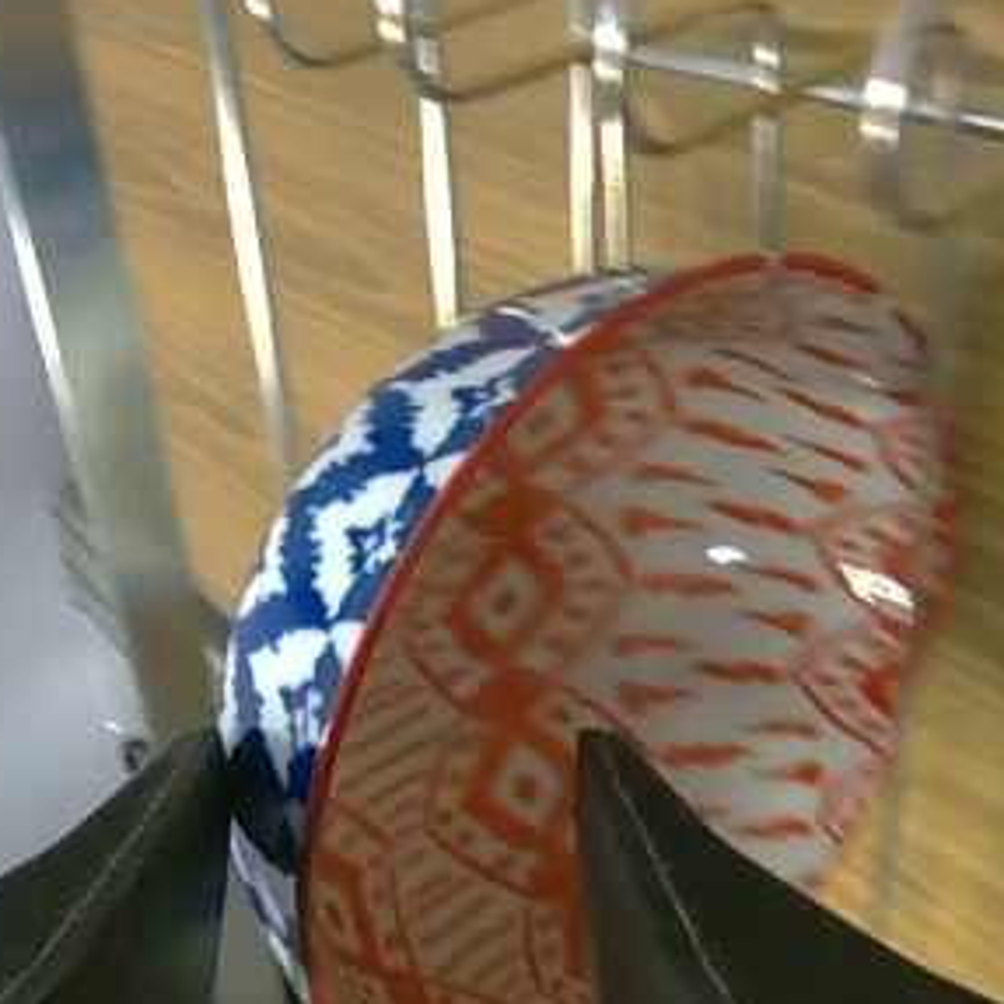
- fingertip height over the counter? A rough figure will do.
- 111 mm
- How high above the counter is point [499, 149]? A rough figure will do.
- 0 mm
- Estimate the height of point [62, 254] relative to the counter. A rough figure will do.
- 107 mm
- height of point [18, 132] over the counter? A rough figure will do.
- 110 mm
